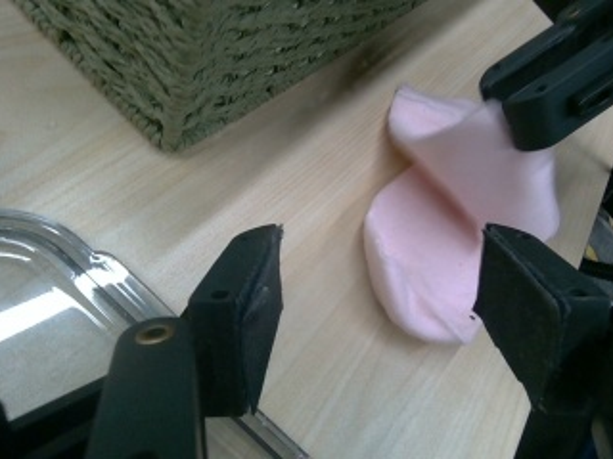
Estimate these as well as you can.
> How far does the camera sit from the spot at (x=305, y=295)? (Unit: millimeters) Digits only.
173
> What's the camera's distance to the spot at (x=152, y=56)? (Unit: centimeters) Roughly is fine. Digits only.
14
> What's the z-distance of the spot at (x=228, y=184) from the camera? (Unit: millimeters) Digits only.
178
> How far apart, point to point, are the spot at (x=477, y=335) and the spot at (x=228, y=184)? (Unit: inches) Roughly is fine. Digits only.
6
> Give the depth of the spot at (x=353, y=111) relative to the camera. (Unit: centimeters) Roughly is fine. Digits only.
22
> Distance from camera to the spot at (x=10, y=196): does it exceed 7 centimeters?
yes
